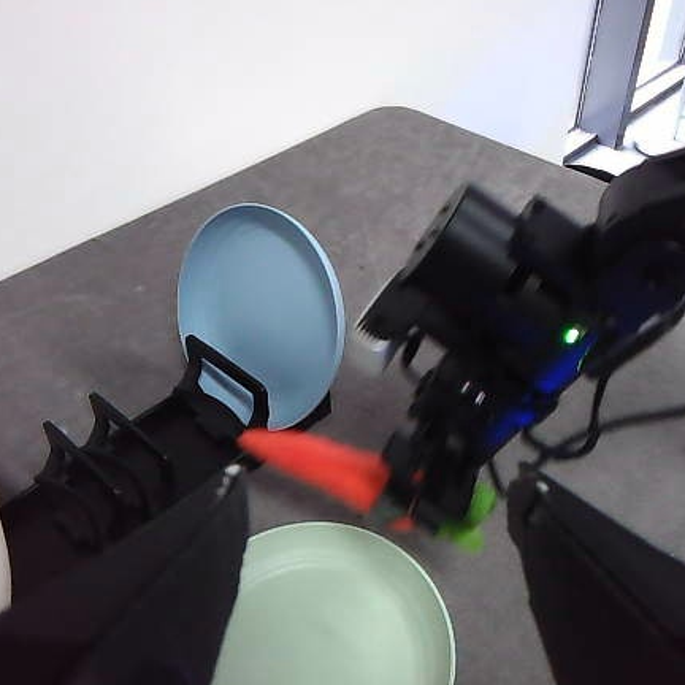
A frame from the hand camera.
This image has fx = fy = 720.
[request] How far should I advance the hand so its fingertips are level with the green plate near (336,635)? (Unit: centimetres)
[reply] About 29.9 centimetres
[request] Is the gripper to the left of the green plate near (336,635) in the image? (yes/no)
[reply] No
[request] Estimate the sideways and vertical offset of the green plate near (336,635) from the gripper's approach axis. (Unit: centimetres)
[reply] Left: 3.2 centimetres and down: 30.7 centimetres
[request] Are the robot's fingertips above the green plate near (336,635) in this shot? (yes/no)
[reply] Yes
